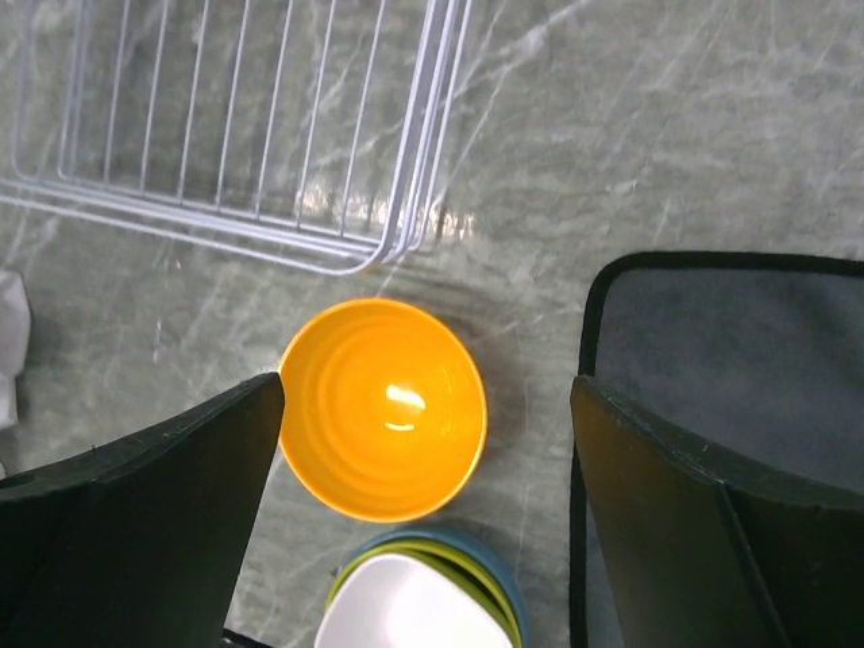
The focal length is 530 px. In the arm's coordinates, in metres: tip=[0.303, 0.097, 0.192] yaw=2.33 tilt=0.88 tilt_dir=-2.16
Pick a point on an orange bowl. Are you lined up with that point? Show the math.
Orange bowl: pixel (382, 438)
Going straight down, the gripper lands at: (513, 344)
Gap right in the picture ~ -0.080 m
Gap up in the picture ~ -0.059 m
Picture right, in the arm's axes = (cos(yaw), sin(yaw)) = (cos(2.33), sin(2.33)) = (-0.688, 0.725)
Picture up, in the arm's axes = (-sin(yaw), cos(yaw)) = (-0.725, -0.688)
Move = gap right * picture right + gap up * picture up = -0.080 * (-0.688, 0.725) + (-0.059) * (-0.725, -0.688) = (0.098, -0.017) m
Target = tip + move = (0.303, 0.097) + (0.098, -0.017) = (0.401, 0.080) m
Length of the move = sqrt(0.098**2 + (-0.017)**2) = 0.099 m
Lined up (within 0.02 m)? 0.099 >= 0.02, so no
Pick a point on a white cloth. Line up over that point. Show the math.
White cloth: pixel (14, 297)
Going straight down, the gripper lands at: (513, 344)
Gap right in the picture ~ -0.391 m
Gap up in the picture ~ 0.032 m
Picture right, in the arm's axes = (cos(yaw), sin(yaw)) = (cos(2.33), sin(2.33)) = (-0.688, 0.725)
Picture up, in the arm's axes = (-sin(yaw), cos(yaw)) = (-0.725, -0.688)
Move = gap right * picture right + gap up * picture up = -0.391 * (-0.688, 0.725) + 0.032 * (-0.725, -0.688) = (0.246, -0.305) m
Target = tip + move = (0.303, 0.097) + (0.246, -0.305) = (0.549, -0.208) m
Length of the move = sqrt(0.246**2 + (-0.305)**2) = 0.392 m
Already lined up (within 0.02 m)? 0.392 >= 0.02, so no
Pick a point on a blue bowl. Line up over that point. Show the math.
Blue bowl: pixel (451, 536)
Going straight down, the gripper lands at: (513, 344)
Gap right in the picture ~ -0.030 m
Gap up in the picture ~ -0.107 m
Picture right, in the arm's axes = (cos(yaw), sin(yaw)) = (cos(2.33), sin(2.33)) = (-0.688, 0.725)
Picture up, in the arm's axes = (-sin(yaw), cos(yaw)) = (-0.725, -0.688)
Move = gap right * picture right + gap up * picture up = -0.030 * (-0.688, 0.725) + (-0.107) * (-0.725, -0.688) = (0.098, 0.052) m
Target = tip + move = (0.303, 0.097) + (0.098, 0.052) = (0.401, 0.149) m
Length of the move = sqrt(0.098**2 + 0.052**2) = 0.111 m
Already lined up (within 0.02 m)? 0.111 >= 0.02, so no
